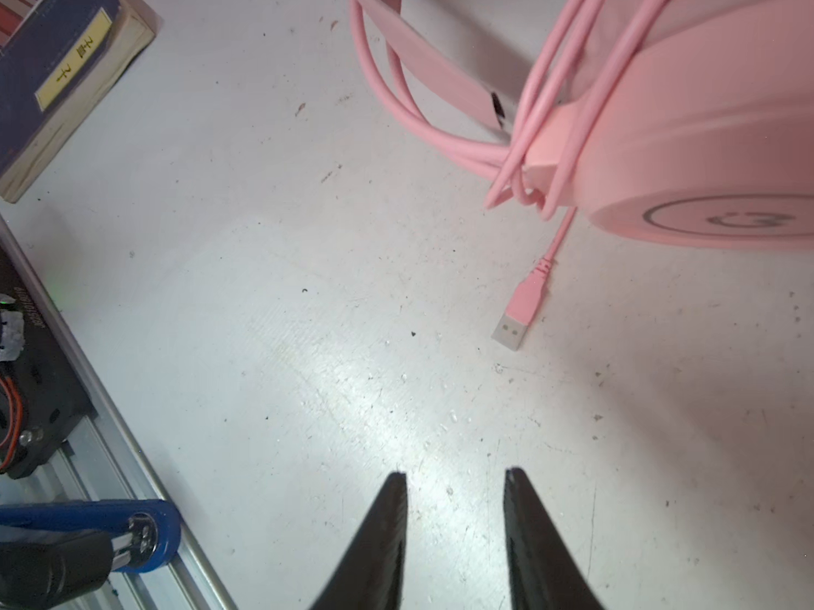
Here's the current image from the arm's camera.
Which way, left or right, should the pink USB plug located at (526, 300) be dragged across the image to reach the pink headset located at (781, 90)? right
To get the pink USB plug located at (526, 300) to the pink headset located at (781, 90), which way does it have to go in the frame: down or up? up
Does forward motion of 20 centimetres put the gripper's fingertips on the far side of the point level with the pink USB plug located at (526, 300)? yes
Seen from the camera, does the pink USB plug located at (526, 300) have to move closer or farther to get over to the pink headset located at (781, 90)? closer
